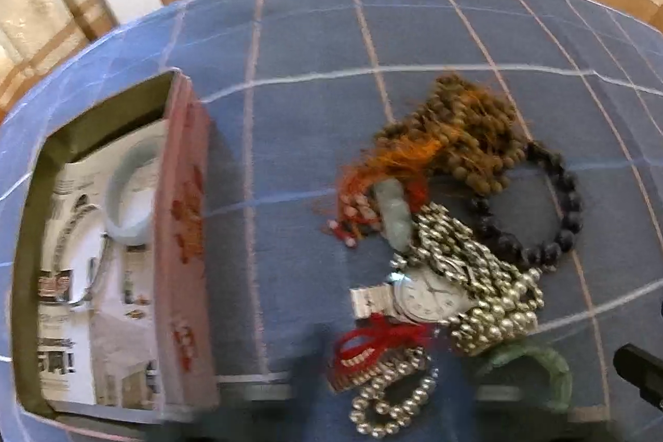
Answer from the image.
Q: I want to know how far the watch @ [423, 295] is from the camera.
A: 145 millimetres.
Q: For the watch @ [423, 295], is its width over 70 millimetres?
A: No.
